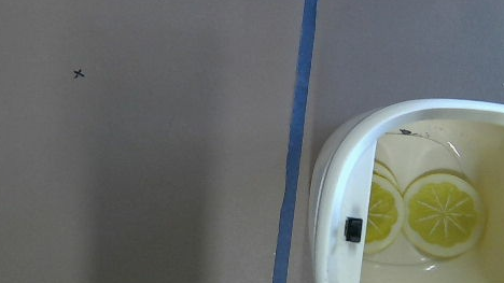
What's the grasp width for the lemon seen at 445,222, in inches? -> 2.1 in
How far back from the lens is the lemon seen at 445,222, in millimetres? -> 361 mm
